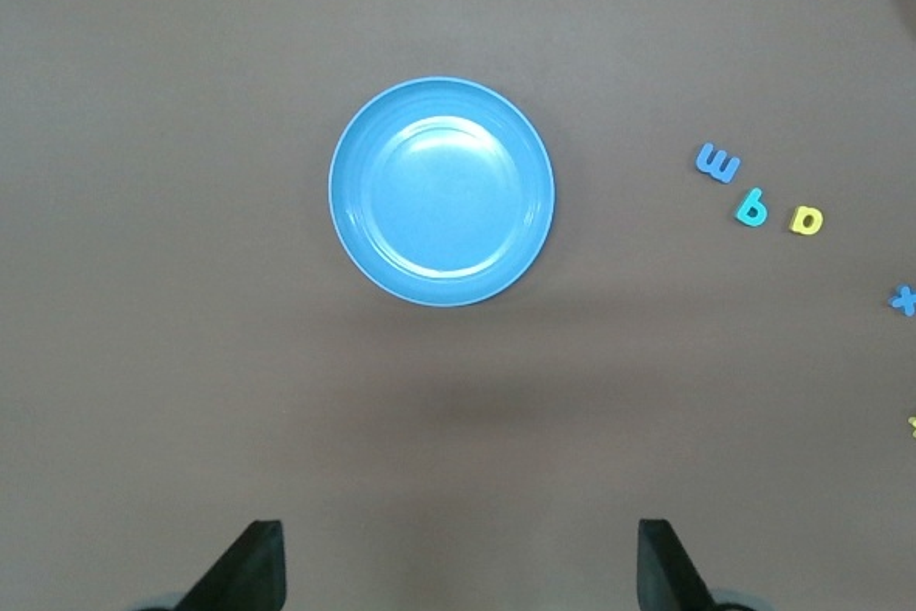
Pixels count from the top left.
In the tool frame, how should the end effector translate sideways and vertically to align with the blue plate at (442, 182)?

It's 0.043m left and 0.140m up.

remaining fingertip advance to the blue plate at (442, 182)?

About 0.390m.

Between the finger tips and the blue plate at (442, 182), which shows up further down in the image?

In the image, the finger tips appear further down.

